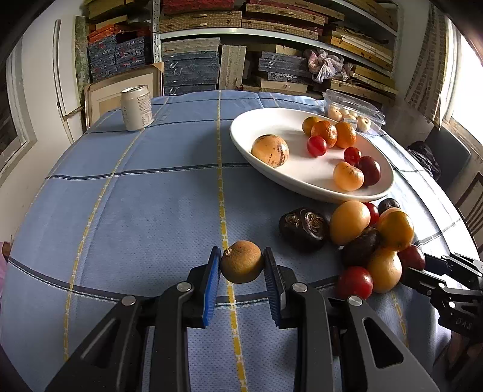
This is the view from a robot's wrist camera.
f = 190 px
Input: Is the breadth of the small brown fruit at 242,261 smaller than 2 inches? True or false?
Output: true
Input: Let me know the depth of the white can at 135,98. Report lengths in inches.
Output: 10.4
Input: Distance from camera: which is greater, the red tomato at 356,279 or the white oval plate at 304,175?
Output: white oval plate
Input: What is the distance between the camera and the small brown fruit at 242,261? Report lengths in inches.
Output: 4.2
